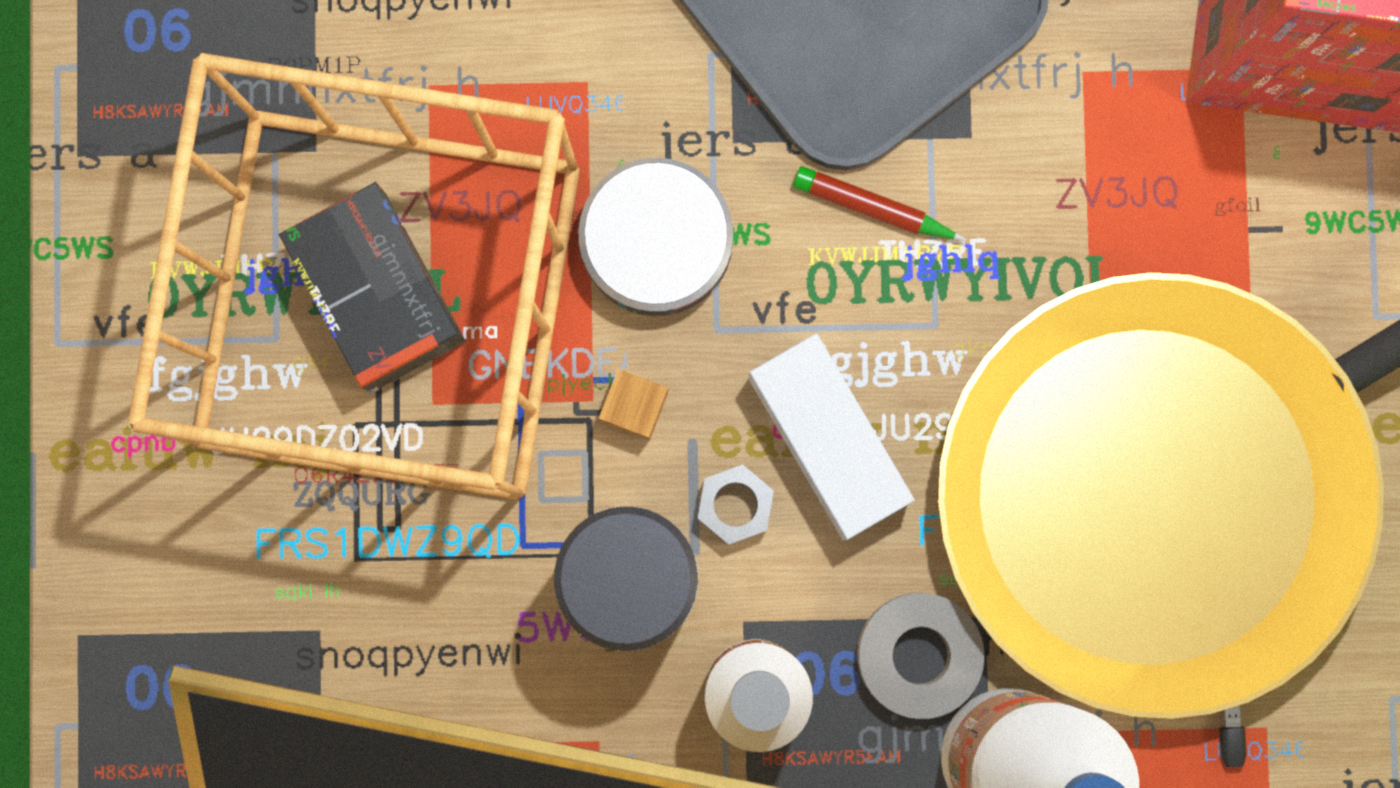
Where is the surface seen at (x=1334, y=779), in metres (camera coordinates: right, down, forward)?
(0.351, 0.213, 1.325)

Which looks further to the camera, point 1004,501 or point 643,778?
point 1004,501

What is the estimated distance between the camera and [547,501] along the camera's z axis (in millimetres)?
1337

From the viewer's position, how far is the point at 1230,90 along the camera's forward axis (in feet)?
4.287

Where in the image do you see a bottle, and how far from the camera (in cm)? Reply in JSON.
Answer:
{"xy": [758, 695], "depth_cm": 121.2}

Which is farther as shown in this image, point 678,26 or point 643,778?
point 678,26

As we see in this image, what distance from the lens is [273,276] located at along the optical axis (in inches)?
53.02

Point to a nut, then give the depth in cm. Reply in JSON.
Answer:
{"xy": [742, 479], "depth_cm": 131.7}

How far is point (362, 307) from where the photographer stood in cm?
130.0

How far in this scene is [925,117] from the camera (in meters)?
1.338

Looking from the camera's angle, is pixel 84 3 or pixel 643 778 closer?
pixel 643 778

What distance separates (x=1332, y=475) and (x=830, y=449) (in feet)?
0.916

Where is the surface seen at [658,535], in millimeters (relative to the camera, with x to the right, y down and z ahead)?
(-21, 72, 1226)

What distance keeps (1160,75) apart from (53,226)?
0.630 metres

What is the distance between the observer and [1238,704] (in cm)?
128.3

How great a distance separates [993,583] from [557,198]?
12.77 inches

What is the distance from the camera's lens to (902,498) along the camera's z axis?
4.244 ft

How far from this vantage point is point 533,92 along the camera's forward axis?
1.354 meters

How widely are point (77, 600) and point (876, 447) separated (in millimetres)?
451
